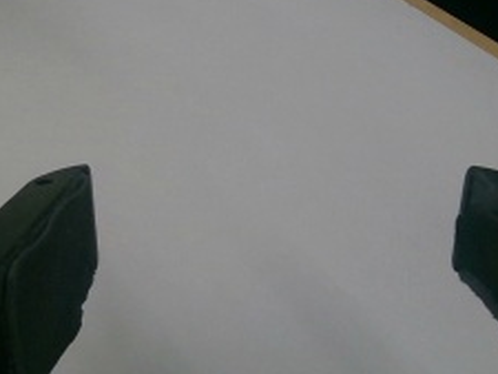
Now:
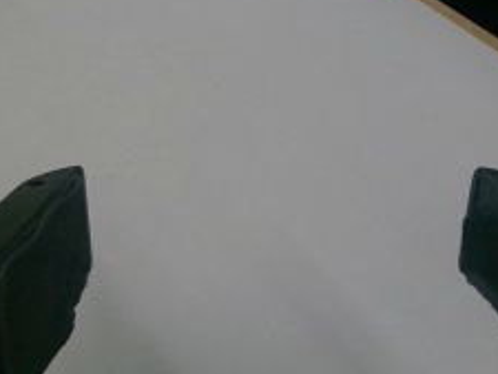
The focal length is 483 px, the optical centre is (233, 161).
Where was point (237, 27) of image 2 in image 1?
[209, 29]
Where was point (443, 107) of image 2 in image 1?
[428, 104]
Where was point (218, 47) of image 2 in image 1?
[187, 51]
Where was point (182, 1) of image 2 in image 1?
[151, 4]
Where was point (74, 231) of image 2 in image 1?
on the gripper
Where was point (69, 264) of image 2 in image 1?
on the gripper
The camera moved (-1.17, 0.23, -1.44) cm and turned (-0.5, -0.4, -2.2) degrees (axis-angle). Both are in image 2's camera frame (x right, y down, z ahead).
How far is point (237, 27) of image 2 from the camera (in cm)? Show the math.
Same point in image 1: (209, 29)
Lens distortion: small
Corrected for the turn = (209, 29) rotated by (0.5, 0.4, 2.2) degrees = (218, 24)
Disparity in x = 218 − 237 = -19 px
Pixels from centre = 218 − 233 = -15 px
Depth = (focal length × move right − pixels from centre × move ahead) ÷ disparity = (483 × (-1.17) − (-15) × (-1.44)) ÷ (-19) = (-565.11 − 21.6) ÷ (-19) = -586.71 ÷ (-19) = 30.9 cm
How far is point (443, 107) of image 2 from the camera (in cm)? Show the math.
Same point in image 1: (428, 104)
Lens distortion: small
Corrected for the turn = (428, 104) rotated by (0.5, 0.4, 2.2) degrees = (434, 107)
Disparity in x = 434 − 443 = -9 px, too small to triangulate
Depth by eye ≈ 30.6 cm
